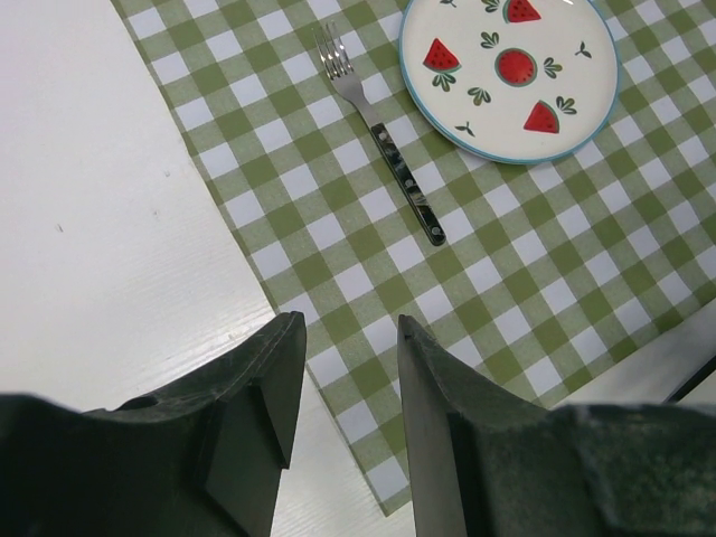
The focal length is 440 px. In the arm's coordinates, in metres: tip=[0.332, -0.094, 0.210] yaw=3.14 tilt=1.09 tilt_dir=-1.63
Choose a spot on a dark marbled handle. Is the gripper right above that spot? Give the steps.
Dark marbled handle: at (426, 217)
Spot straight below the gripper: (331, 343)
Error right in the image: about 0.077 m
Error up in the image: about 0.104 m
Image right, in the arm's axes = (cos(yaw), sin(yaw)) = (cos(3.14), sin(3.14)) = (-1.000, 0.002)
Image up, in the arm's axes = (-sin(yaw), cos(yaw)) = (-0.002, -1.000)
Move = error right * image right + error up * image up = 0.077 * (-1.000, 0.002) + 0.104 * (-0.002, -1.000) = (-0.077, -0.104) m
Goal = tip + move = (0.332, -0.094) + (-0.077, -0.104) = (0.255, -0.198) m
Length of the move = sqrt((-0.077)^2 + (-0.104)^2) = 0.129 m
Lined up (within 0.02 m)? 0.129 >= 0.02, so no
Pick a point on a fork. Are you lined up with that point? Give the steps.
Fork: at (344, 78)
Spot straight below the gripper: (331, 343)
Error right in the image: about 0.007 m
Error up in the image: about 0.232 m
Image right, in the arm's axes = (cos(yaw), sin(yaw)) = (cos(3.14), sin(3.14)) = (-1.000, 0.002)
Image up, in the arm's axes = (-sin(yaw), cos(yaw)) = (-0.002, -1.000)
Move = error right * image right + error up * image up = 0.007 * (-1.000, 0.002) + 0.232 * (-0.002, -1.000) = (-0.007, -0.232) m
Goal = tip + move = (0.332, -0.094) + (-0.007, -0.232) = (0.325, -0.326) m
Length of the move = sqrt((-0.007)^2 + (-0.232)^2) = 0.232 m
Lined up (within 0.02 m)? 0.232 >= 0.02, so no
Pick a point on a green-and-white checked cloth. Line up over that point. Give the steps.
Green-and-white checked cloth: at (577, 256)
Spot straight below the gripper: (331, 343)
Error right in the image: about 0.214 m
Error up in the image: about 0.076 m
Image right, in the arm's axes = (cos(yaw), sin(yaw)) = (cos(3.14), sin(3.14)) = (-1.000, 0.002)
Image up, in the arm's axes = (-sin(yaw), cos(yaw)) = (-0.002, -1.000)
Move = error right * image right + error up * image up = 0.214 * (-1.000, 0.002) + 0.076 * (-0.002, -1.000) = (-0.214, -0.076) m
Goal = tip + move = (0.332, -0.094) + (-0.214, -0.076) = (0.118, -0.170) m
Length of the move = sqrt((-0.214)^2 + (-0.076)^2) = 0.227 m
Lined up before moving (within 0.02 m)? 0.227 >= 0.02, so no
